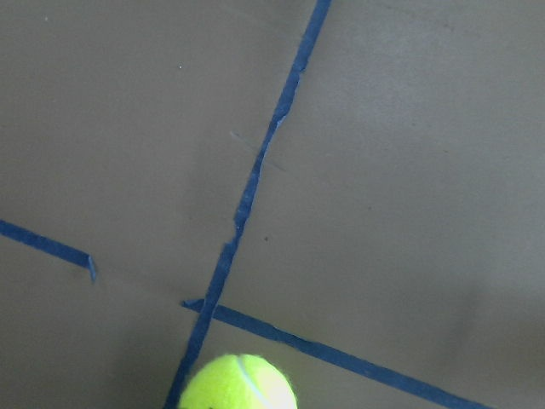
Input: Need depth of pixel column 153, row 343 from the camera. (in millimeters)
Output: 270
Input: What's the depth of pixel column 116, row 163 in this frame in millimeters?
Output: 283
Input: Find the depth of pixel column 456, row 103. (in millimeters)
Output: 275
